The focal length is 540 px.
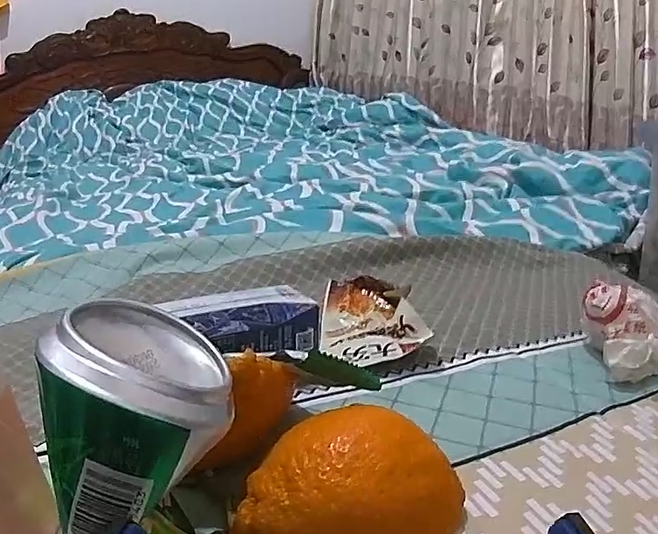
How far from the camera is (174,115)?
195.4 cm

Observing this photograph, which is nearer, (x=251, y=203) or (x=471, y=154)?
(x=251, y=203)

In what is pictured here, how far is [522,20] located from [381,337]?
1.530 m

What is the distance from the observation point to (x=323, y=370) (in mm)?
229

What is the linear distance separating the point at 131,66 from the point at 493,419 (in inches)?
89.47

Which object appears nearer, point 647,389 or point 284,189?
point 647,389

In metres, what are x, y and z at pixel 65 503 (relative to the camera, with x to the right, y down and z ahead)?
(-0.071, 0.058, 0.119)

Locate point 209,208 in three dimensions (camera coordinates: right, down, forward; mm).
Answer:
(-200, -103, 894)

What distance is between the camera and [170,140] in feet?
5.876

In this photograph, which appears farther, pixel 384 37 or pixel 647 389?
pixel 384 37

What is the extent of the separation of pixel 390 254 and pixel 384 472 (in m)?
0.367

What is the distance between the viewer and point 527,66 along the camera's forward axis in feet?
5.050

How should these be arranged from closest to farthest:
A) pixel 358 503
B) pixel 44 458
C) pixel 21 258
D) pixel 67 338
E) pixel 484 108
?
pixel 67 338, pixel 358 503, pixel 44 458, pixel 21 258, pixel 484 108

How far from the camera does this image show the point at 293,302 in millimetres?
319

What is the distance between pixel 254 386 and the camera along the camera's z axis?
20.8cm

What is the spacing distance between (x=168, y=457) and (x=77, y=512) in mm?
34

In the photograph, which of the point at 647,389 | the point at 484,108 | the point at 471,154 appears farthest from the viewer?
the point at 484,108

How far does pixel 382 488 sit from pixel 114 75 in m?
2.305

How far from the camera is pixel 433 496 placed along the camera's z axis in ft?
0.617

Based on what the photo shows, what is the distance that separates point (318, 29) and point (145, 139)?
1.149 m

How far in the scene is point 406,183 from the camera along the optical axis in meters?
0.917

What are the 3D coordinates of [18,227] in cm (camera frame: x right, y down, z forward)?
(-50.5, -8.9, 77.8)

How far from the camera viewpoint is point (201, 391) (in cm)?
11.9
